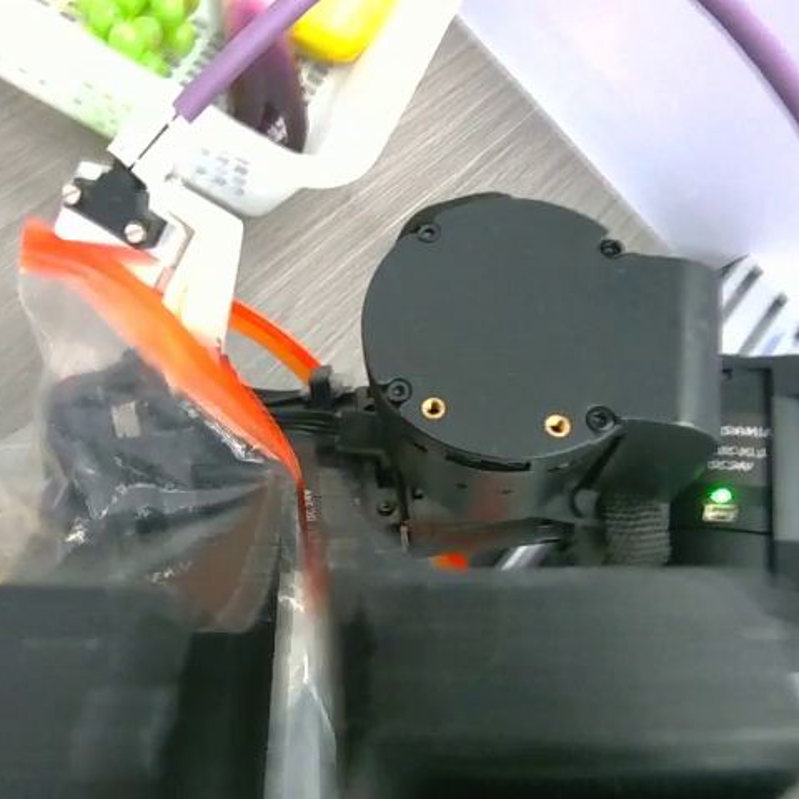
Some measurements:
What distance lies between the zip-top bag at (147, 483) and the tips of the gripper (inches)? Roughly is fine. 2 inches.
